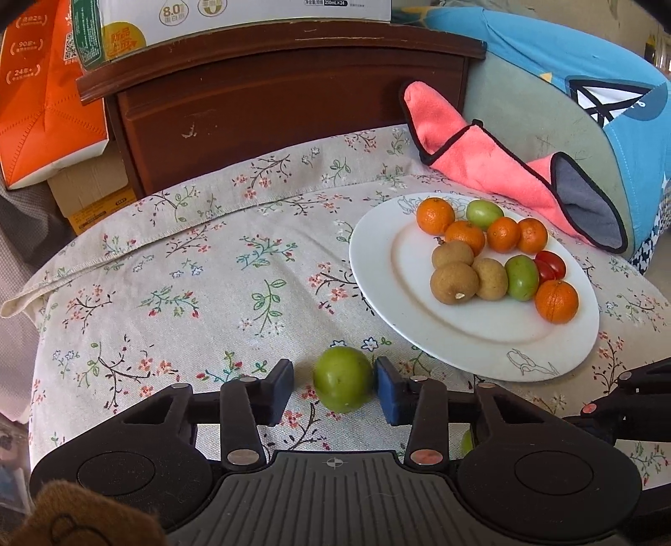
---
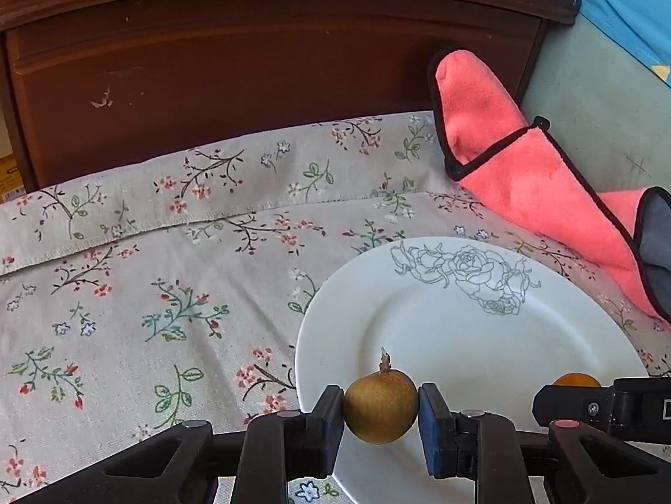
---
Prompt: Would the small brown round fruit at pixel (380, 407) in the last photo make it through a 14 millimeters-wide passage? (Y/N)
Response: N

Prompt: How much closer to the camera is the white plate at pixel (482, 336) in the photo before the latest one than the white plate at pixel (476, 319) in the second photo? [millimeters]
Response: 72 millimeters

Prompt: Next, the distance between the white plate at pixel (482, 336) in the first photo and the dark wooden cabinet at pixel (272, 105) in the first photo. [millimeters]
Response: 284 millimeters

